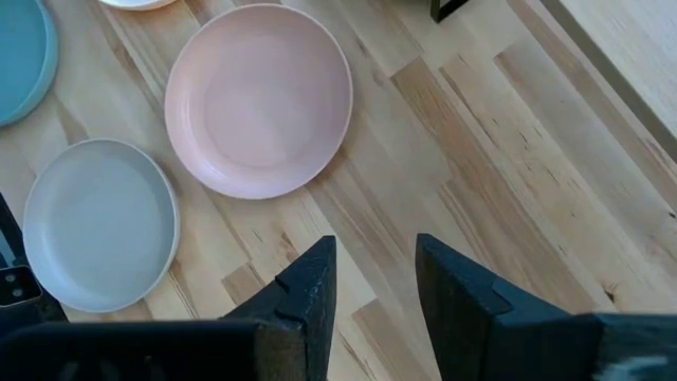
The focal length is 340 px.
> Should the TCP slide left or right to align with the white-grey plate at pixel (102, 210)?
left
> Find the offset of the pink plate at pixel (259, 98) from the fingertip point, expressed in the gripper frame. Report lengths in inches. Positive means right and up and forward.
(-4.0, +0.7, +11.1)
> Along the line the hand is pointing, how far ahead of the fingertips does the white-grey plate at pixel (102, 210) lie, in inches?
10.2
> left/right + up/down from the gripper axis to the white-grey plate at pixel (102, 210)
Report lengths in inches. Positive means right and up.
(-11.3, -4.0)
